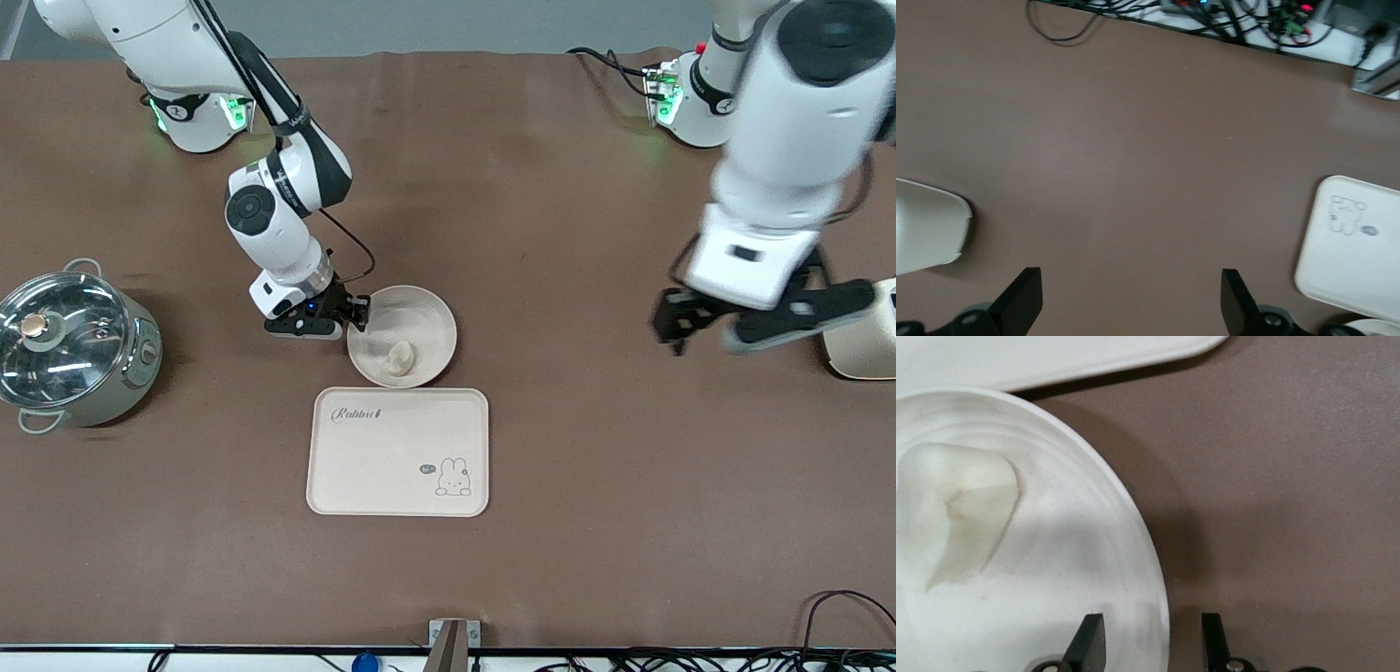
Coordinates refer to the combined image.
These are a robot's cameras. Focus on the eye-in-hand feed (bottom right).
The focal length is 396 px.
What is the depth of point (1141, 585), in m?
0.170
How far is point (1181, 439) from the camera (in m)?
0.172
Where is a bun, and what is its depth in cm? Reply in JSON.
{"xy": [945, 524], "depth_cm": 17.7}
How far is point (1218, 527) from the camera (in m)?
0.170
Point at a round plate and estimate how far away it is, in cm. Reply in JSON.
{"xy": [1078, 551], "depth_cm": 18.3}
